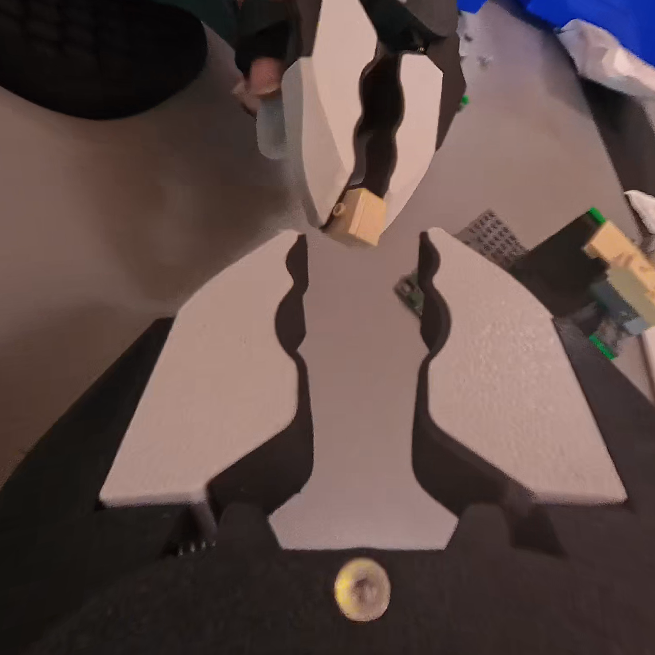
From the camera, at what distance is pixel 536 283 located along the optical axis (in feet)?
1.029

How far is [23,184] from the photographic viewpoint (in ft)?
0.701

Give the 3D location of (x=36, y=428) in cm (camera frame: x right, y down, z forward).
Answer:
(-10.4, 3.4, 18.4)

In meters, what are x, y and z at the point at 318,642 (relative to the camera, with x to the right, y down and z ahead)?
(0.000, 0.030, 0.051)

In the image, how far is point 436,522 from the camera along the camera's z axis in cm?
23.2

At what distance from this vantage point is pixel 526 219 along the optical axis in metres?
0.359

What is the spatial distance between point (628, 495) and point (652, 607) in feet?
0.044

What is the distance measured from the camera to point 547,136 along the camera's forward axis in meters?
0.431

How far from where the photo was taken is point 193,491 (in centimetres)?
6.8

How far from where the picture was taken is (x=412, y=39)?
0.178 m

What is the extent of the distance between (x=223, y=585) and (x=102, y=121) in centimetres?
25.6

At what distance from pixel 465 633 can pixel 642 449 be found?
39 mm

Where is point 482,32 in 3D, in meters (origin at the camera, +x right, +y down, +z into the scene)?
(0.176, -0.336, 0.467)

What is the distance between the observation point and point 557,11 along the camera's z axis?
511 millimetres

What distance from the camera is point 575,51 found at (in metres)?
0.519

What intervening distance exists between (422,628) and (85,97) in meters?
0.267
